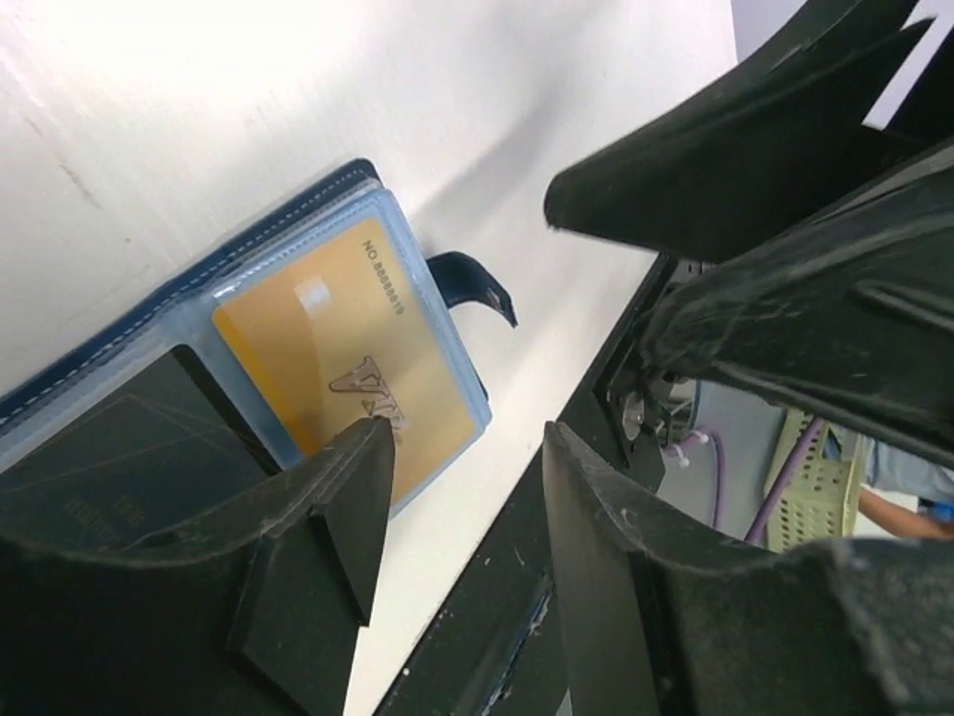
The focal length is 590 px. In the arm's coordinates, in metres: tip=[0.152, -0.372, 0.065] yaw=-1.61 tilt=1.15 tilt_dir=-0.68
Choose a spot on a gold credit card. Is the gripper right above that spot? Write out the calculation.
Gold credit card: at (333, 339)
Where the gripper would land: (351, 410)
Error right in the picture ≈ -0.007 m
Error up in the picture ≈ 0.021 m
Picture right, in the arm's axes = (cos(yaw), sin(yaw)) = (cos(-1.61), sin(-1.61)) = (-0.039, -0.999)
Picture up, in the arm's axes = (-sin(yaw), cos(yaw)) = (0.999, -0.039)
Move = error right · picture right + error up · picture up = -0.007 · (-0.039, -0.999) + 0.021 · (0.999, -0.039) = (0.021, 0.006) m
Target = tip + move = (0.152, -0.372) + (0.021, 0.006) = (0.173, -0.366) m
Length of the move = √(0.021² + 0.006²) = 0.022 m
Lined up (within 0.02 m)? 0.022 ≥ 0.02, so no
